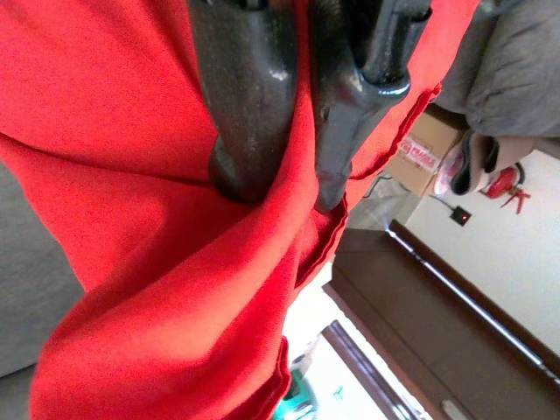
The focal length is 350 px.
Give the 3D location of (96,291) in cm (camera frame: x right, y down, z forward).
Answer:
(-3.9, 1.7, 7.3)

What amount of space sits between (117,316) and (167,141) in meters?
0.048

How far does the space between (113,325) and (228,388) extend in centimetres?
2.4

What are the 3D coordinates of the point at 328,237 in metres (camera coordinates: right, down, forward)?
(0.013, 0.008, 0.097)

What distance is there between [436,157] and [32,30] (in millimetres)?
1025

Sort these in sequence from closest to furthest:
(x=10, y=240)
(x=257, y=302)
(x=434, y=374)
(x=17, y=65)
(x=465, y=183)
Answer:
(x=257, y=302) < (x=17, y=65) < (x=10, y=240) < (x=465, y=183) < (x=434, y=374)

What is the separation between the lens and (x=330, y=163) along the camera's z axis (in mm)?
66

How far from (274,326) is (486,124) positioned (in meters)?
0.814

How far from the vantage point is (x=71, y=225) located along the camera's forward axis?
0.102 m

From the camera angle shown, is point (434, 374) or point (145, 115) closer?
point (145, 115)

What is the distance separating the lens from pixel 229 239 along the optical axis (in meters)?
0.061

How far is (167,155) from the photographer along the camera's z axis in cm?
9.4

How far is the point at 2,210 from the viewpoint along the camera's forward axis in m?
0.383

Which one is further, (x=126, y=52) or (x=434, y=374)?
(x=434, y=374)

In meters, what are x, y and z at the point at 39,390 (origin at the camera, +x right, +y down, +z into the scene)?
(-0.045, 0.034, 0.064)

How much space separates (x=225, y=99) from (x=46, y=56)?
0.063m

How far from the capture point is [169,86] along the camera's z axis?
88 millimetres

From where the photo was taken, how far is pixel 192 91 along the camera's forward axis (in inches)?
3.45

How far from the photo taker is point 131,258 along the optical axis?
0.259 feet

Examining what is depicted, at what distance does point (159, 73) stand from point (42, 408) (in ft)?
0.250

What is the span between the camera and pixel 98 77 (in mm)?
88

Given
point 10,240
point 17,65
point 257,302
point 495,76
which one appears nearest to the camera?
point 257,302

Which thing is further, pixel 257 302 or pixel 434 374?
pixel 434 374
